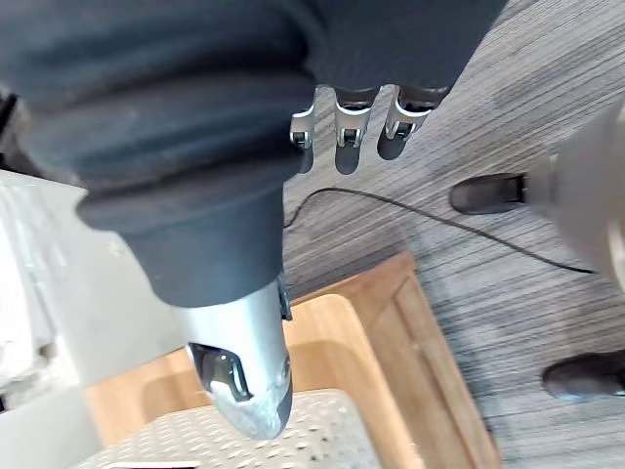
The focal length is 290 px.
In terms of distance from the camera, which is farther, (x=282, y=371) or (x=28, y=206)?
(x=28, y=206)

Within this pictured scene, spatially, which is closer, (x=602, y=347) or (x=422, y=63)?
(x=422, y=63)

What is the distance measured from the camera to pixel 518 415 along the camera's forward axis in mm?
545

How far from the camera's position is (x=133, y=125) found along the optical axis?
40 millimetres

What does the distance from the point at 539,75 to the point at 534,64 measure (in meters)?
0.02

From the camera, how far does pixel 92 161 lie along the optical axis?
4.2 centimetres

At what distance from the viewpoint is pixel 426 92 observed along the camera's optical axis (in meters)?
0.11

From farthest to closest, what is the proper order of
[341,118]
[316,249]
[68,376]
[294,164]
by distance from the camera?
[316,249]
[68,376]
[341,118]
[294,164]

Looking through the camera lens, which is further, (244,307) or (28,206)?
(28,206)

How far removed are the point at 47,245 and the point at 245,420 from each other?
0.65m

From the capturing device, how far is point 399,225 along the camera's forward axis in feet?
1.99

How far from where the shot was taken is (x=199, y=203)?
1.87 inches

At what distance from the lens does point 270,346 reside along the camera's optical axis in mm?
69

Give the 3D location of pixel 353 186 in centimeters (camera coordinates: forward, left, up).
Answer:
(64.0, -10.7, 12.8)

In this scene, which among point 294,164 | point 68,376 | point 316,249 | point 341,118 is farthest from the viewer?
point 316,249

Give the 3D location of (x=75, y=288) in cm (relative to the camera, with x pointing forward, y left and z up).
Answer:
(54.5, 42.5, -8.2)

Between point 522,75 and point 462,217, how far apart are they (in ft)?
0.89

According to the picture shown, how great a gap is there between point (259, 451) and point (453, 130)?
607 millimetres

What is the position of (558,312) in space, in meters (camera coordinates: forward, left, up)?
(0.509, -0.445, -0.118)

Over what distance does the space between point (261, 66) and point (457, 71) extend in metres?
0.06

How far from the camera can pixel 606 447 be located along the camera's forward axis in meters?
0.49

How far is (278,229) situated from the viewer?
0.06 m

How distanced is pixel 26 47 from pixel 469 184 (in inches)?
24.36
